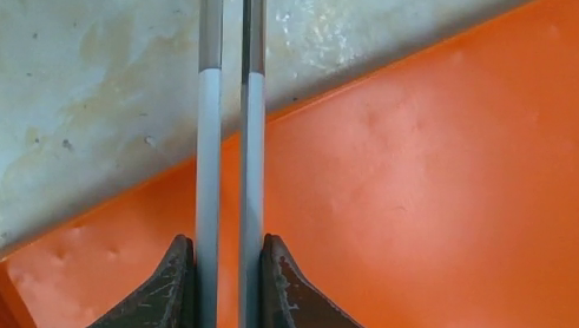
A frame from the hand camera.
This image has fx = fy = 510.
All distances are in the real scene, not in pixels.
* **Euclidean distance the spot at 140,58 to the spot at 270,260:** 94mm
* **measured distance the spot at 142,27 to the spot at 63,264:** 94mm
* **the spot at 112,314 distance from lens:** 87mm
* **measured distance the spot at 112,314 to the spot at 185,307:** 13mm
